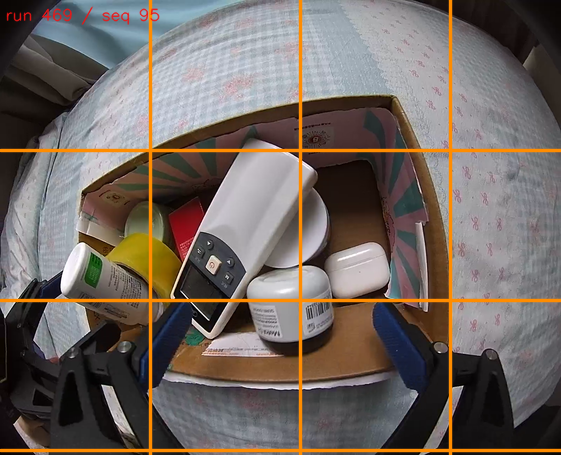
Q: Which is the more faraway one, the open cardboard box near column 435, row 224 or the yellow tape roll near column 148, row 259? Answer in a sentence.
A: Between the open cardboard box near column 435, row 224 and the yellow tape roll near column 148, row 259, the object deeper in the scene is the yellow tape roll.
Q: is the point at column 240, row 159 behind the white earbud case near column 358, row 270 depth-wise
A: no
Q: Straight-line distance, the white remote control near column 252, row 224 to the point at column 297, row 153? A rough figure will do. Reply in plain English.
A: Straight-line distance, the white remote control near column 252, row 224 to the point at column 297, row 153: 3 in.
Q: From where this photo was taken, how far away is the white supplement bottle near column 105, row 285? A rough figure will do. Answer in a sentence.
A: By my estimate, the white supplement bottle near column 105, row 285 is 5 in from the camera.
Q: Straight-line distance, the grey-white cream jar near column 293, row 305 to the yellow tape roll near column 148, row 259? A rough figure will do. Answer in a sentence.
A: The distance from the grey-white cream jar near column 293, row 305 to the yellow tape roll near column 148, row 259 is 5 in.
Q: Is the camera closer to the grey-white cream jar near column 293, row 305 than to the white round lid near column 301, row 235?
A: yes
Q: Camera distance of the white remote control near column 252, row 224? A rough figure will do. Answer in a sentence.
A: Along the camera's viewing axis, the white remote control near column 252, row 224 is 6 in out.
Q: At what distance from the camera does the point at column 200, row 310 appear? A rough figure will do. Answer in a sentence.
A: Seen from the camera, the point at column 200, row 310 lies at a depth of 6 in.
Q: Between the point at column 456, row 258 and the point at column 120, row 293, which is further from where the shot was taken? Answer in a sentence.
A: Out of the point at column 120, row 293 and the point at column 456, row 258, the one further from the camera is the point at column 456, row 258.
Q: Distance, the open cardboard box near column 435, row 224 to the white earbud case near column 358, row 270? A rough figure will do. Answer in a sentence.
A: The white earbud case near column 358, row 270 lies at a distance from the open cardboard box near column 435, row 224 of about 3 in.
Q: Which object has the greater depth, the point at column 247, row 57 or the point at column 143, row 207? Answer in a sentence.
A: Between the point at column 247, row 57 and the point at column 143, row 207, the one lying at greater depth is the point at column 247, row 57.
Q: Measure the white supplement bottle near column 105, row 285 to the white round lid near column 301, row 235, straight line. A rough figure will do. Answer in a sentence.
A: The Euclidean distance from the white supplement bottle near column 105, row 285 to the white round lid near column 301, row 235 measures 6 in.
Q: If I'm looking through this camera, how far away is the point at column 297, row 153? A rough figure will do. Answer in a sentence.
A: The picture puts the point at column 297, row 153 at a depth of 7 in.
